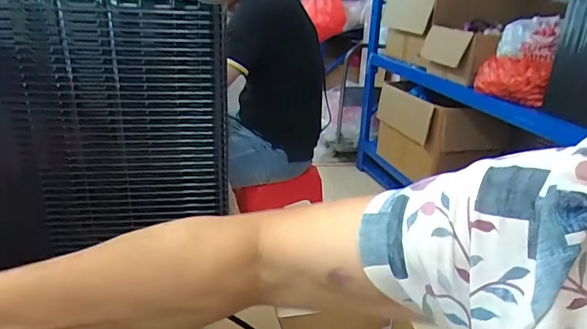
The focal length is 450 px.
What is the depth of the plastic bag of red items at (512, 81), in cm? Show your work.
Opposite edges: (478, 69), (546, 87)
Real size ≈ 23.2 cm
Apparent size = √((546 − 478)² + (87 − 69)²) = 70 px
Depth = focal length × real size ÷ apparent size = 450 × 23.2 ÷ 70 = 149.1 cm
